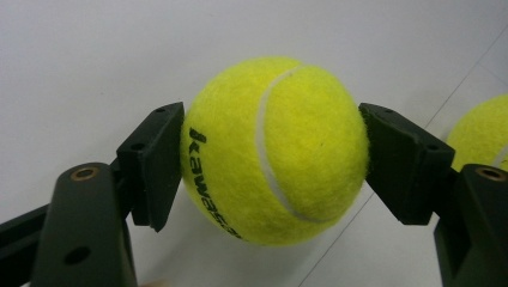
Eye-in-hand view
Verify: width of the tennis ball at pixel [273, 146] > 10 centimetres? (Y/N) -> N
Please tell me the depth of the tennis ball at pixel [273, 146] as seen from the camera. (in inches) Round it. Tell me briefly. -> Along the camera's viewing axis, the tennis ball at pixel [273, 146] is 3 inches out.
